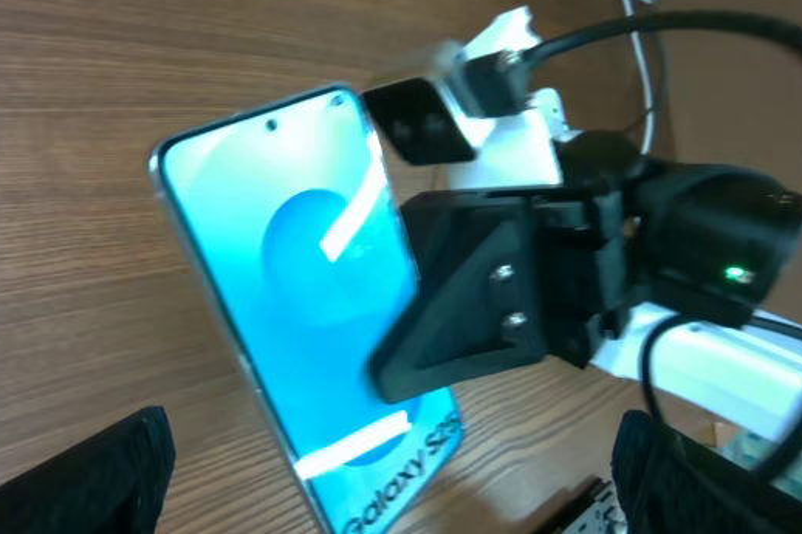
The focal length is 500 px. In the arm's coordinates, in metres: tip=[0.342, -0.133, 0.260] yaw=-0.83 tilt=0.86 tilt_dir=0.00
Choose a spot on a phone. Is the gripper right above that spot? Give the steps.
Phone: pixel (271, 177)
Going straight down, the gripper lands at: (260, 394)
Offset right in the image: about -0.003 m
Offset up in the image: about 0.061 m
Image right, in the arm's axes = (cos(yaw), sin(yaw)) = (cos(-0.83), sin(-0.83)) = (0.675, -0.738)
Image up, in the arm's axes = (-sin(yaw), cos(yaw)) = (0.738, 0.675)
Move = offset right * image right + offset up * image up = -0.003 * (0.675, -0.738) + 0.061 * (0.738, 0.675) = (0.043, 0.043) m
Goal = tip + move = (0.342, -0.133) + (0.043, 0.043) = (0.385, -0.090) m
Length of the move = sqrt(0.043^2 + 0.043^2) = 0.061 m
Lined up (within 0.02 m)? 0.061 >= 0.02, so no
